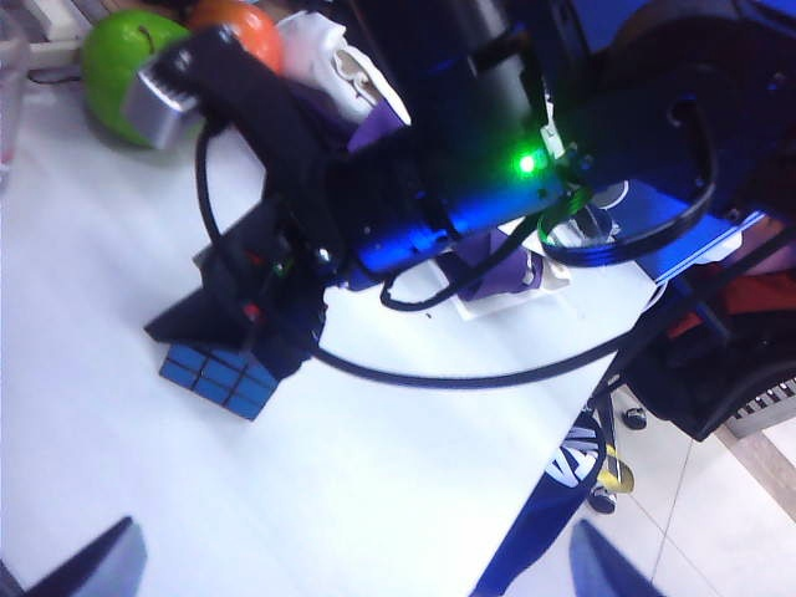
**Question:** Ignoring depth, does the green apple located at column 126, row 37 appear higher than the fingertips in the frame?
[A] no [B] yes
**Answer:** [B]

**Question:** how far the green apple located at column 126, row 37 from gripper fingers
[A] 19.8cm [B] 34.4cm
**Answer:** [B]

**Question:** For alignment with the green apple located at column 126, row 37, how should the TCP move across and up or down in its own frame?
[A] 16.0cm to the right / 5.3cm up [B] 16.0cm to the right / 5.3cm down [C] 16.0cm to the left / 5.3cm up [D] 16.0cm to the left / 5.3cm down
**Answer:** [C]

